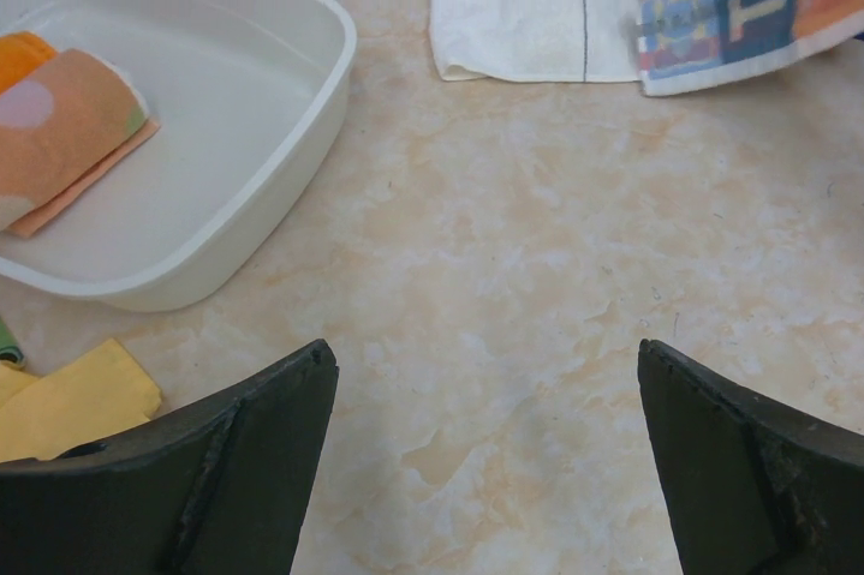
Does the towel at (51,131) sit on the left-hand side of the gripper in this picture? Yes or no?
Yes
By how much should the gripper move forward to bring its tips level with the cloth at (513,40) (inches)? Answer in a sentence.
Projected onto the approach axis, the distance from the fingertips to the cloth at (513,40) comes to 15.4 inches.
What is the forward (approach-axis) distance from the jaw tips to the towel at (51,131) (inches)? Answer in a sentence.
In the pointing direction, the distance still to close between the jaws and the towel at (51,131) is 8.7 inches.
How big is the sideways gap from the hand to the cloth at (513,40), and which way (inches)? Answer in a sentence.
The lateral shift required before the jaws line up with the cloth at (513,40) is 1.0 inches right.
